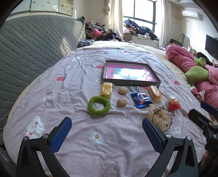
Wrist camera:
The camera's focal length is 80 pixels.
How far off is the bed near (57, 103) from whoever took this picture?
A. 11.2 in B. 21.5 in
A
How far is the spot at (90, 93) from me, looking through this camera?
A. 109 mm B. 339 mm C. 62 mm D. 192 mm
B
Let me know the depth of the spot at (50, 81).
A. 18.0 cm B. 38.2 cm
B
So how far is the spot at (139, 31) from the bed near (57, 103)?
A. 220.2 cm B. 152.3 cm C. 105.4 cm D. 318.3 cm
D
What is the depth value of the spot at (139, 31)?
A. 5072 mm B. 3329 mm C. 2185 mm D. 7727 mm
C
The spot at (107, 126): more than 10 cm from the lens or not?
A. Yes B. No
A
